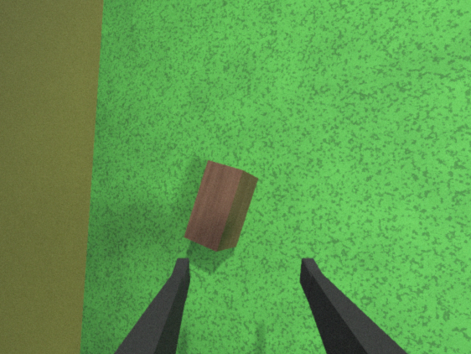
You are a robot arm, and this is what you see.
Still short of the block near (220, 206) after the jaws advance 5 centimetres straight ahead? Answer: yep
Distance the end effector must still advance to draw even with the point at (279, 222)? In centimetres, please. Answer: 13
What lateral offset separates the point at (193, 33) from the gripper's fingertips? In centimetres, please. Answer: left 6
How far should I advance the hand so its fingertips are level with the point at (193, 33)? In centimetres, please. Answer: 26
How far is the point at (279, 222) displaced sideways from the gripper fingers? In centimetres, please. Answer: right 5
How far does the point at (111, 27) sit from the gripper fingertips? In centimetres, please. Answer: 44
